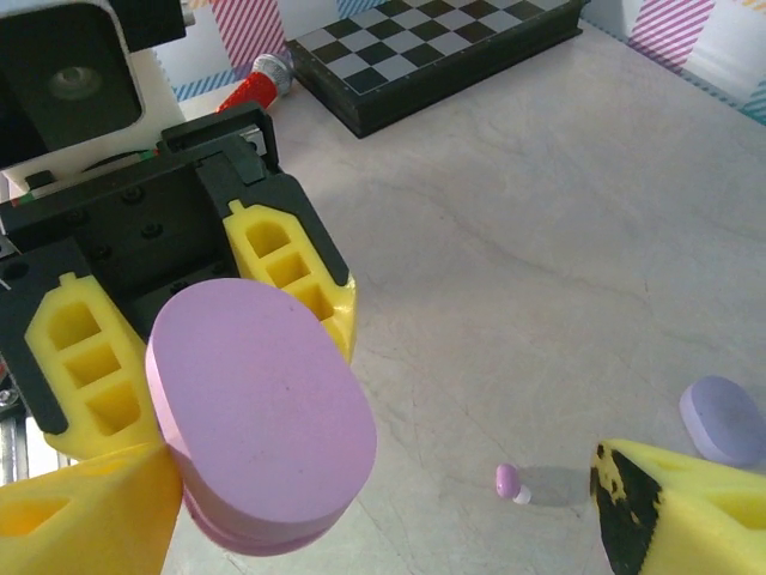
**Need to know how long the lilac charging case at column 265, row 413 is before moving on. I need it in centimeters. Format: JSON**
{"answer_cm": 6.0}

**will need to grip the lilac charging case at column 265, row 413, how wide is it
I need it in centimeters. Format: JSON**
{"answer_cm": 4.0}

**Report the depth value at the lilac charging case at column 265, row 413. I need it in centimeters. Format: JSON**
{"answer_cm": 9.4}

